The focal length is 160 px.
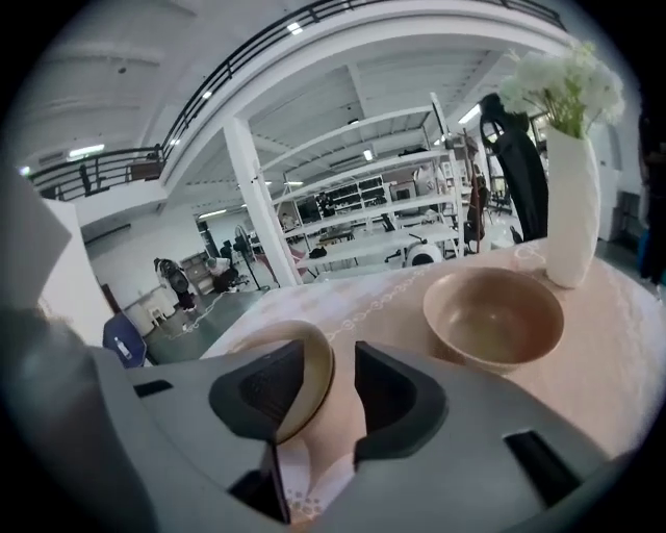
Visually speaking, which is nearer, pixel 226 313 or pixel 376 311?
pixel 376 311

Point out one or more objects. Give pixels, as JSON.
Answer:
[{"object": "white vase", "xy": [572, 209]}]

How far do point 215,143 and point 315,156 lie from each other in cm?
161.6

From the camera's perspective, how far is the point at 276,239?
6.087ft

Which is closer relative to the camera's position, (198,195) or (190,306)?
(190,306)

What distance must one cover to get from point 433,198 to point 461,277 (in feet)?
5.120

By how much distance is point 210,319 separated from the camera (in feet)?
6.772

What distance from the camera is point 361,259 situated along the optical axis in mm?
2996

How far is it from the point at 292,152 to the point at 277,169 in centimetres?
49.0

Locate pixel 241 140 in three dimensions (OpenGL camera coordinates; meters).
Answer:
(-1.038, 1.460, -1.411)

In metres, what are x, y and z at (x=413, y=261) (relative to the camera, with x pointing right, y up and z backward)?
(0.699, 0.020, -1.226)

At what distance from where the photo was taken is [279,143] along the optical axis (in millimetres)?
2804

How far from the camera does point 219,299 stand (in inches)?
110.53

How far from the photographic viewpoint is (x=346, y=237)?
285.6cm

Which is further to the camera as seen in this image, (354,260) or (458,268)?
(354,260)

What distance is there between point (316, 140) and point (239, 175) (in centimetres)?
99.0

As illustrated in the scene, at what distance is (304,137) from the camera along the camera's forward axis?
2.879 m

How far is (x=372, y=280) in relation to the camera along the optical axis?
284mm
